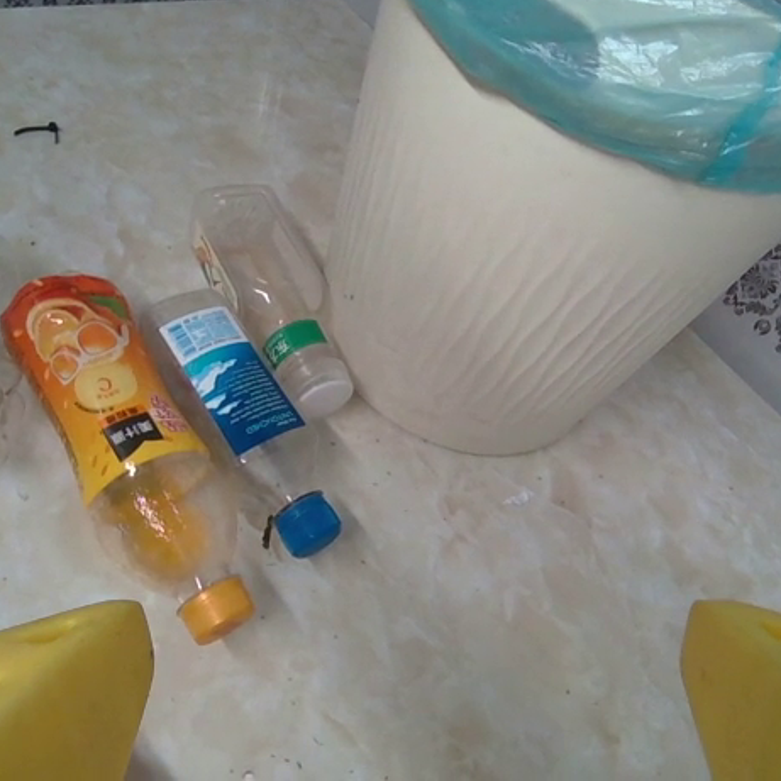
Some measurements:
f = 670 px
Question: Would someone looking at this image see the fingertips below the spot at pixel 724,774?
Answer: No.

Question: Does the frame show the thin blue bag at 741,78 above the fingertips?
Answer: Yes.

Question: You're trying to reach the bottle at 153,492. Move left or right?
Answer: Left.

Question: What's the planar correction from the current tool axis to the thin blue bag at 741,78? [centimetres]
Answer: 10.6 centimetres to the right; 6.8 centimetres up.

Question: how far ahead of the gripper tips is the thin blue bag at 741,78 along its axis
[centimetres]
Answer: 16.8 centimetres.

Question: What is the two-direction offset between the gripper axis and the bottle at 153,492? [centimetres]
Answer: 11.9 centimetres to the left; 10.4 centimetres down.

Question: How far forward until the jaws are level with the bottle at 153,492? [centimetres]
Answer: 18.2 centimetres.

